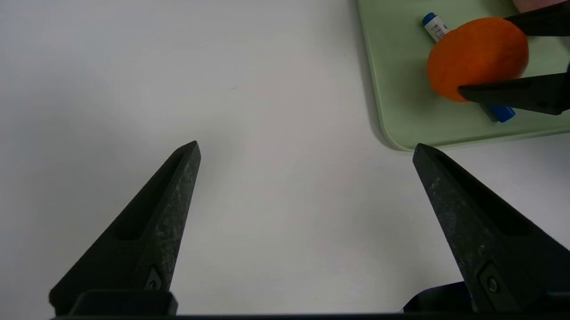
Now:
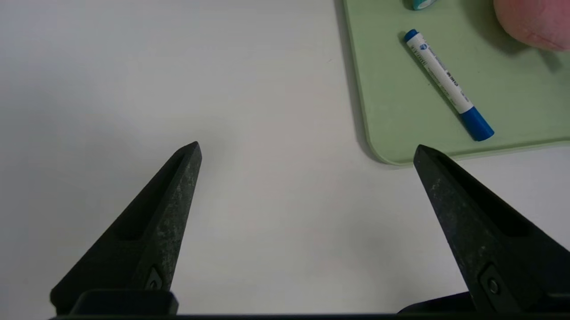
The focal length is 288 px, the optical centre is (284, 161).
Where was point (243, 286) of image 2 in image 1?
[261, 268]
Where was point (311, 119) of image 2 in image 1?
[325, 105]
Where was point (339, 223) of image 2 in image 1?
[355, 208]
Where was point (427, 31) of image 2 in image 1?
[445, 13]
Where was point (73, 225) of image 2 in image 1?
[101, 207]
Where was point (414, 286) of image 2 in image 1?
[430, 271]
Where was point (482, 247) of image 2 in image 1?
on the gripper
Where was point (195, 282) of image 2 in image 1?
[215, 263]
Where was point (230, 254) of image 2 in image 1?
[247, 237]
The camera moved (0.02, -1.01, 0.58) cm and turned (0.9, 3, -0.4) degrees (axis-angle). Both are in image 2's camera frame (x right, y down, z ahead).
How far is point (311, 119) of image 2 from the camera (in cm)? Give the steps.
Match in image 1: (325, 105)
Lens distortion: small
With the camera's turn undone = (325, 105) rotated by (-0.9, -3, 0.4) degrees = (310, 110)
Shift in y = 110 - 119 = -9 px, too small to triangulate
Depth by eye ≈ 29.7 cm
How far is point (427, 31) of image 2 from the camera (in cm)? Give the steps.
Match in image 1: (445, 13)
Lens distortion: small
With the camera's turn undone = (445, 13) rotated by (-0.9, -3, 0.4) degrees = (426, 24)
Shift in y = 24 - 31 = -7 px, too small to triangulate
Depth by eye ≈ 32.7 cm
